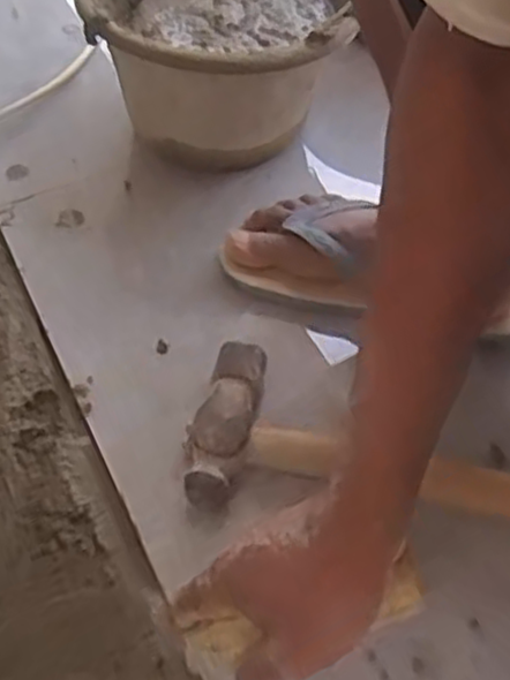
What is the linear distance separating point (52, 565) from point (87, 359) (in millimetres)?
151

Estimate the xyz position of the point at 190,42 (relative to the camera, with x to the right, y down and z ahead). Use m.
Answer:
(-0.056, -0.259, 0.680)

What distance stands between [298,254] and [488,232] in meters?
0.262

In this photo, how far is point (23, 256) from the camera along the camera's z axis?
0.695 meters

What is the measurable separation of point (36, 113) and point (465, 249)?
546 millimetres

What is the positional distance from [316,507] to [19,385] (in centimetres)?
29.9

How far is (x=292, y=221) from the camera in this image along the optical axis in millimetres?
670

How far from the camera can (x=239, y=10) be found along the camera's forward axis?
0.714 metres

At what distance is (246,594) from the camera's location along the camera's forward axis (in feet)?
1.362

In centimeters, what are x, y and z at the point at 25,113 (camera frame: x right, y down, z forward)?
(-23.0, -22.7, 79.8)

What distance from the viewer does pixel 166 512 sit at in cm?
57.1

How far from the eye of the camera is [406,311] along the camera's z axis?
0.408 meters

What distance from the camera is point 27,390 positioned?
2.071 ft

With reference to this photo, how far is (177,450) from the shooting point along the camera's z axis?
59.5 cm

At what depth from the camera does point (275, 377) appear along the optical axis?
0.623m

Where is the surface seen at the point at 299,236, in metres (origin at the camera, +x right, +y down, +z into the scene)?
(0.035, -0.085, 0.656)

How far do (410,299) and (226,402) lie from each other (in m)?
0.214

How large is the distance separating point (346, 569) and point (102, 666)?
0.185m
